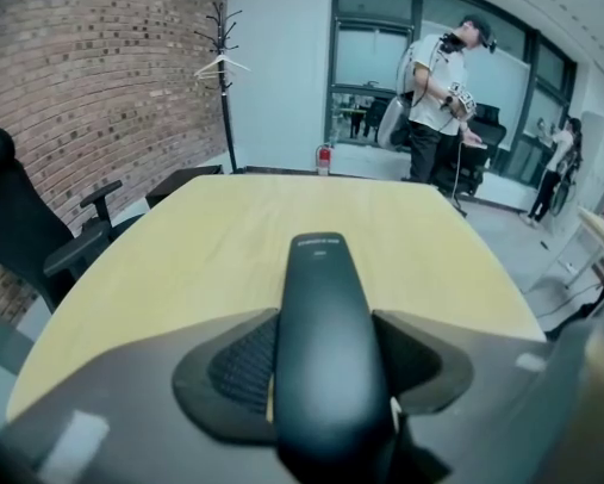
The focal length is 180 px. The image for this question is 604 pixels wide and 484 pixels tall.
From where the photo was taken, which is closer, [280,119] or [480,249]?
[480,249]

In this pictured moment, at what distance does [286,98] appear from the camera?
5.321ft

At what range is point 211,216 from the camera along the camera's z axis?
29.1 centimetres

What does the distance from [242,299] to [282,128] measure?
2.180m

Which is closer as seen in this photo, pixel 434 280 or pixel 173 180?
pixel 434 280

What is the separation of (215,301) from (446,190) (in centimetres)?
173.0

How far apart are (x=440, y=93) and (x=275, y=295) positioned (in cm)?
134.8

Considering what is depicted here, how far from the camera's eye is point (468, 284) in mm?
161

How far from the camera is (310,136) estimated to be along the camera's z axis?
73.62 inches

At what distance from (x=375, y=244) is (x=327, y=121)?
2194 mm

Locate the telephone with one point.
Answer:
(325, 343)

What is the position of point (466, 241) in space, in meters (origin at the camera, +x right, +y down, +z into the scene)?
(0.250, 0.005, 0.212)

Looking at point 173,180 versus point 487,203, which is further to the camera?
point 487,203

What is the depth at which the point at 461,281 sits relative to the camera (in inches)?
6.52

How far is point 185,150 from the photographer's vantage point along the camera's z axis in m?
1.414

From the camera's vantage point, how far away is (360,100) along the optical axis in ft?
5.485

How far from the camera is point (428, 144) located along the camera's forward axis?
917 millimetres

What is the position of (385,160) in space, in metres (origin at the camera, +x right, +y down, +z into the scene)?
(1.013, -0.996, 1.920)
